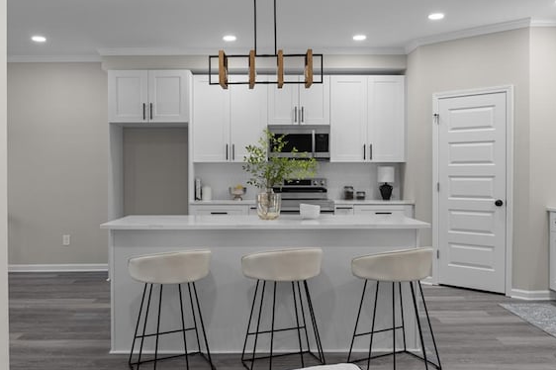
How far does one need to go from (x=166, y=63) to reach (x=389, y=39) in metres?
2.61

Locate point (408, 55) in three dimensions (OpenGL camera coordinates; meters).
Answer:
(1.56, 1.55, -5.63)

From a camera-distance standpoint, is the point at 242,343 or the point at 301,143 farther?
the point at 301,143

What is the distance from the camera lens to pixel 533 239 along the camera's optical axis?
462 cm

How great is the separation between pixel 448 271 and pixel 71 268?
4.52 metres

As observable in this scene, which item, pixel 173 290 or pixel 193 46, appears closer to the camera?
pixel 173 290

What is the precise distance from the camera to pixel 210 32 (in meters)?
4.95

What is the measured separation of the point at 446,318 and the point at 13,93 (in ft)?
18.3

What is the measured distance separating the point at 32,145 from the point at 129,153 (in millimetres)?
1204

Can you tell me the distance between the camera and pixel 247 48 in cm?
556

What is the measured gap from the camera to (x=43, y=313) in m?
4.13

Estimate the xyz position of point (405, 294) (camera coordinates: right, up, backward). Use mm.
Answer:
(881, -758, -3276)

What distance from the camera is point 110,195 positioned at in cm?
551

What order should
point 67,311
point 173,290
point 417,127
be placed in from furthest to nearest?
point 417,127 → point 67,311 → point 173,290

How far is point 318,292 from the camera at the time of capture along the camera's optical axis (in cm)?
327

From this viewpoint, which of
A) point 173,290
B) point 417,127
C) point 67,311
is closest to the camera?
point 173,290

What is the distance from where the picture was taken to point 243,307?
325cm

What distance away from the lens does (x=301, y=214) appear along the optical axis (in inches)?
140

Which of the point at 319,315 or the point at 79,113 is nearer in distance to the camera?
the point at 319,315

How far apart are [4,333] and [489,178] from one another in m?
4.42

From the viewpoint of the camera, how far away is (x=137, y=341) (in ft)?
10.5

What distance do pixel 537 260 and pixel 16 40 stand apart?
19.6ft

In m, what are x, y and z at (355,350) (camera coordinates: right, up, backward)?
(0.54, -1.15, -3.28)
